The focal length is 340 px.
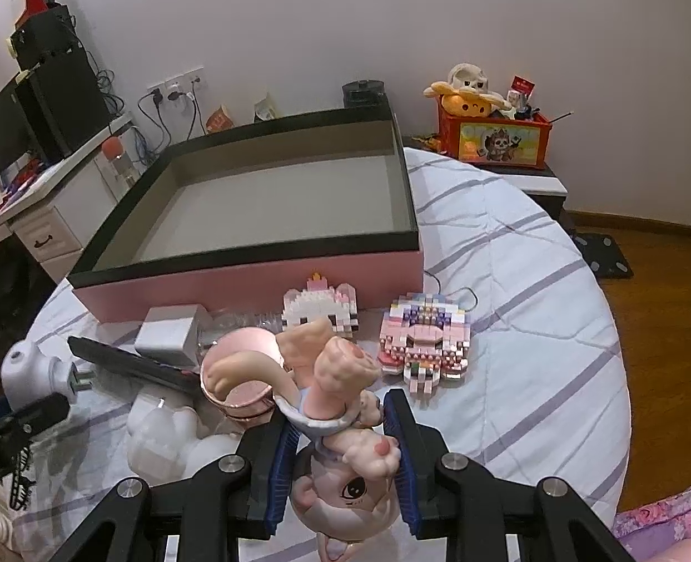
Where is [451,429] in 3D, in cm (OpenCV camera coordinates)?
(5.5, 7.5, 15.8)

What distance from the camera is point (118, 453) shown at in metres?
0.166

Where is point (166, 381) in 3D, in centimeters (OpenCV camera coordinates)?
(-10.3, 5.6, 17.1)

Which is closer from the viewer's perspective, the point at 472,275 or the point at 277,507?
the point at 277,507

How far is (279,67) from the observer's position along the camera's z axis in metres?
0.960

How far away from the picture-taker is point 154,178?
0.345 meters

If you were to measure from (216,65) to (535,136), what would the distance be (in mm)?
1036

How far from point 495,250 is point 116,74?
55.95 inches

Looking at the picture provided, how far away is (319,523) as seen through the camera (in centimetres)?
8.4

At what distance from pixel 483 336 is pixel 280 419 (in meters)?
0.145

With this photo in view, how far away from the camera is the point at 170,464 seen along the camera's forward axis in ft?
0.402

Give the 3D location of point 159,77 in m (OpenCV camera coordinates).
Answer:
(-0.664, -0.762, 0.953)

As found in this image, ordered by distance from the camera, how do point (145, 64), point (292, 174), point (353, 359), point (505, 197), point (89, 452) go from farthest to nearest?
point (145, 64), point (292, 174), point (505, 197), point (89, 452), point (353, 359)

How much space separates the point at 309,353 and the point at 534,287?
18.4 cm

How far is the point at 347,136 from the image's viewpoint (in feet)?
1.184

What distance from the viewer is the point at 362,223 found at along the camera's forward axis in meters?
0.281

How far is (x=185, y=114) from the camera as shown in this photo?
1058 mm

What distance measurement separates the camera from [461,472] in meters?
0.068

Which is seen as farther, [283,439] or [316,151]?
[316,151]

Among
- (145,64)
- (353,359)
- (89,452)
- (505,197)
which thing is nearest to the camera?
(353,359)

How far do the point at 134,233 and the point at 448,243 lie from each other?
11.99 inches

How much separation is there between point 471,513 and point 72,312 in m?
0.371

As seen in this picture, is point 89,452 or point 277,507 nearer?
point 277,507
